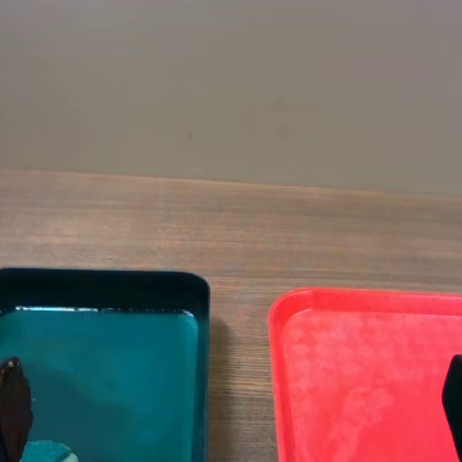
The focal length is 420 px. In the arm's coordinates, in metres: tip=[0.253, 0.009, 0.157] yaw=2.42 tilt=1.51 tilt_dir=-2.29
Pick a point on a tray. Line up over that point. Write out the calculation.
Tray: pixel (367, 344)
Spot straight below the gripper: below the picture
Error right in the picture: about 0.118 m
Error up in the picture: about 0.187 m
Picture right, in the arm's axes = (cos(yaw), sin(yaw)) = (cos(2.42), sin(2.42)) = (-0.751, 0.661)
Picture up, in the arm's axes = (-sin(yaw), cos(yaw)) = (-0.661, -0.751)
Move = error right * picture right + error up * picture up = 0.118 * (-0.751, 0.661) + 0.187 * (-0.661, -0.751) = (-0.212, -0.062) m
Target = tip + move = (0.253, 0.009) + (-0.212, -0.062) = (0.041, -0.053) m
Distance to move = sqrt((-0.212)^2 + (-0.062)^2) = 0.221 m
Lined up to begin with (within 0.02 m)? 0.221 >= 0.02, so no
